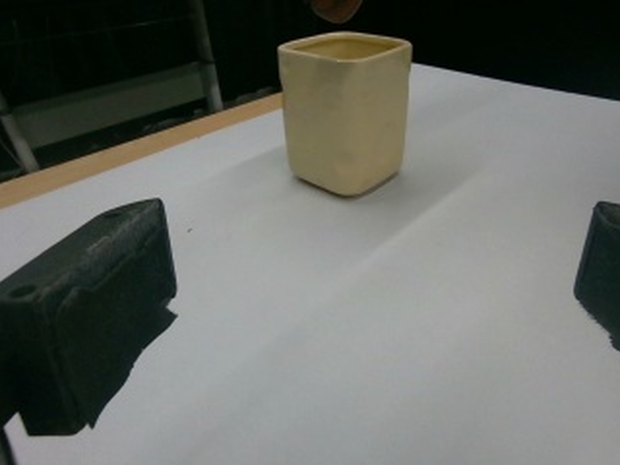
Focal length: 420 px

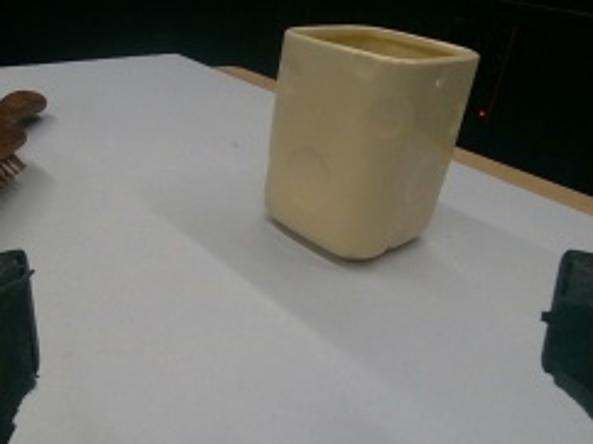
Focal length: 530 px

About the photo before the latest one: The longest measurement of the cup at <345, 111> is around 13.9 cm.
